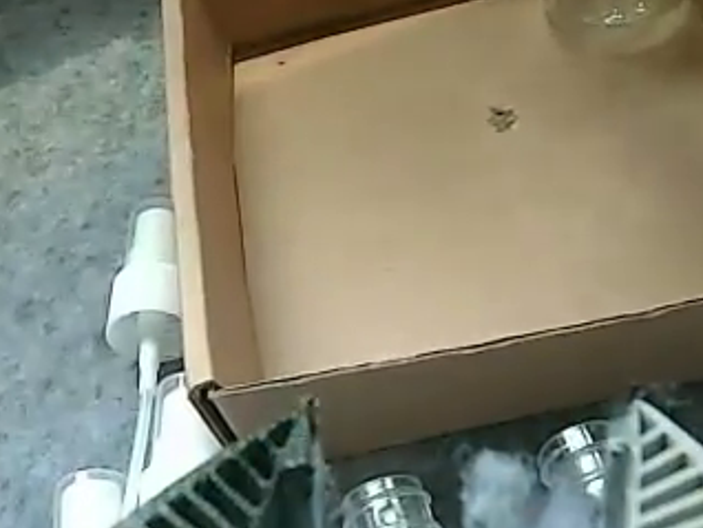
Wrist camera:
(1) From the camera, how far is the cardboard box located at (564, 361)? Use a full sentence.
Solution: The camera depth at the cardboard box located at (564, 361) is 20.3 cm.
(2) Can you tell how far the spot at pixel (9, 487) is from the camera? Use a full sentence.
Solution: The camera is separated from the spot at pixel (9, 487) by 24.7 cm.
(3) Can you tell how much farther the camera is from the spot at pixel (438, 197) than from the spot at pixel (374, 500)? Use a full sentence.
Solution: The range offset of the spot at pixel (438, 197) beyond the spot at pixel (374, 500) is 6.6 cm.
